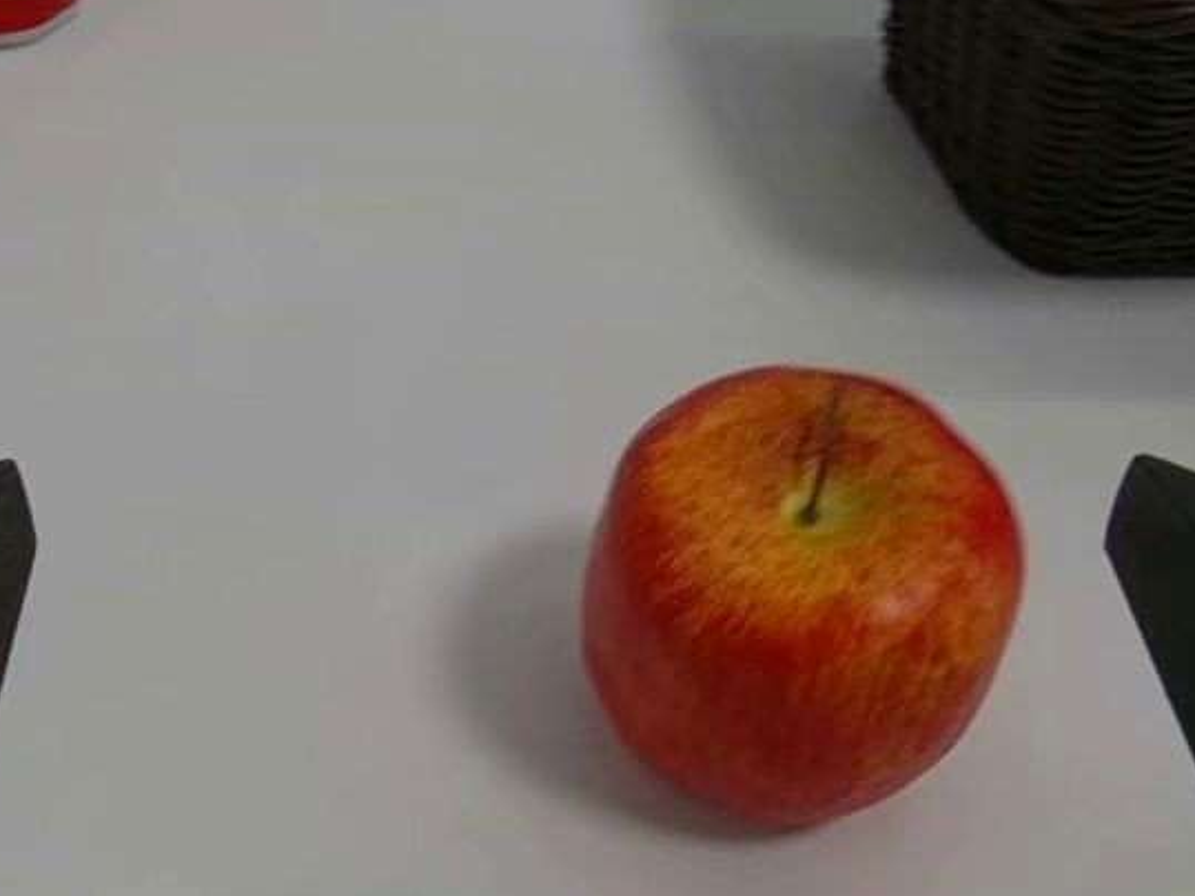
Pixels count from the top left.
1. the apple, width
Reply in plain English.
The apple is roughly 2.8 inches across.
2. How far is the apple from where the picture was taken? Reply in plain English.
Along the camera's viewing axis, the apple is 9.1 inches out.
